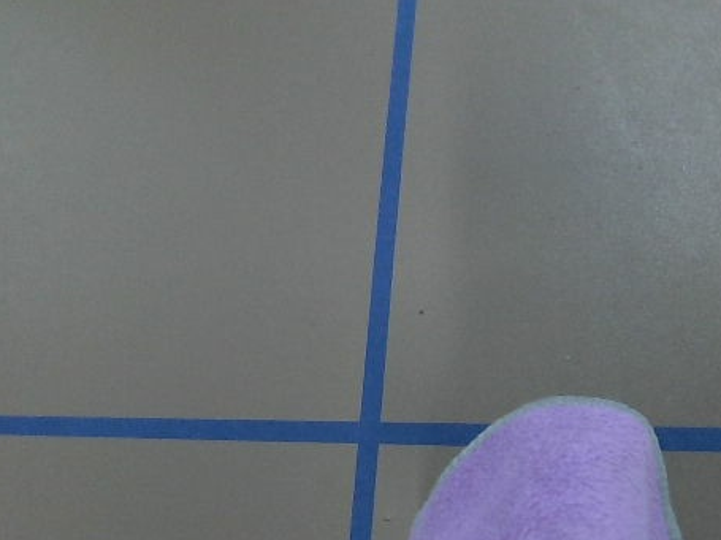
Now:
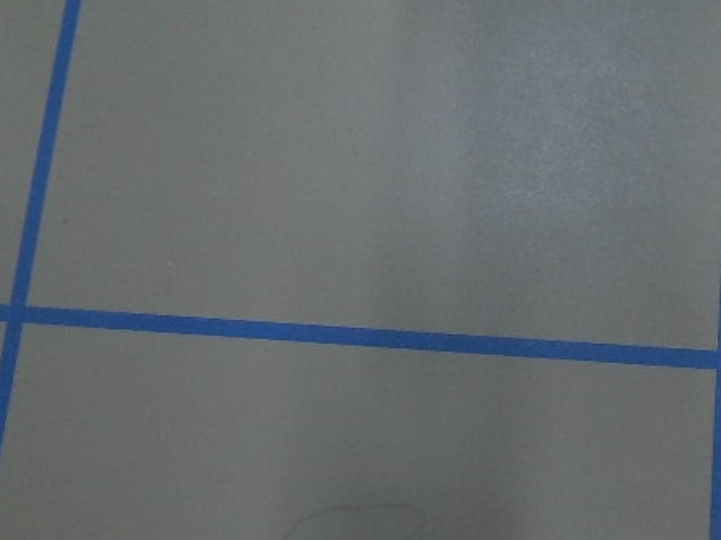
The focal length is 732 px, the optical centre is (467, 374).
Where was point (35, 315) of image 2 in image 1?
[393, 434]
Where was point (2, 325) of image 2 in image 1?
[353, 448]
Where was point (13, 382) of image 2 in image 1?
[373, 521]
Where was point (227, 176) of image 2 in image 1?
[627, 243]
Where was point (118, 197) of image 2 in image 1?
[485, 278]
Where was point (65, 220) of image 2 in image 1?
[420, 312]
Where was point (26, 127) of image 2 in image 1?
[360, 202]
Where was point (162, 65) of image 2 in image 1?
[524, 114]
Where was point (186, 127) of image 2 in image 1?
[564, 186]
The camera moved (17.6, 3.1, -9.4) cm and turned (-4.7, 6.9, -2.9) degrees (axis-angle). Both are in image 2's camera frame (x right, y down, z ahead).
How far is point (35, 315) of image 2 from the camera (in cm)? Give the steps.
Same point in image 1: (393, 434)
Lens distortion: small
Corrected for the turn = (393, 434) rotated by (4.7, -6.9, 2.9) degrees = (301, 368)
Parallax in x = 301 − 35 = 266 px
Pixels from centre = 301 − 467 = -166 px
Depth = (focal length × move right − pixels from centre × move ahead) ÷ parallax = (732 × 17.6 − (-166) × (-9.4)) ÷ 266 = (12883.2 − 1560.4) ÷ 266 = 11322.8 ÷ 266 = 42.6 cm
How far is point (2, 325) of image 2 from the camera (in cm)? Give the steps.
Same point in image 1: (353, 448)
Lens distortion: small
Corrected for the turn = (353, 448) rotated by (4.7, -6.9, 2.9) degrees = (259, 381)
Parallax in x = 259 − 2 = 257 px
Pixels from centre = 259 − 467 = -208 px
Depth = (focal length × move right − pixels from centre × move ahead) ÷ parallax = (732 × 17.6 − (-208) × (-9.4)) ÷ 257 = (12883.2 − 1955.2) ÷ 257 = 10928 ÷ 257 = 42.5 cm
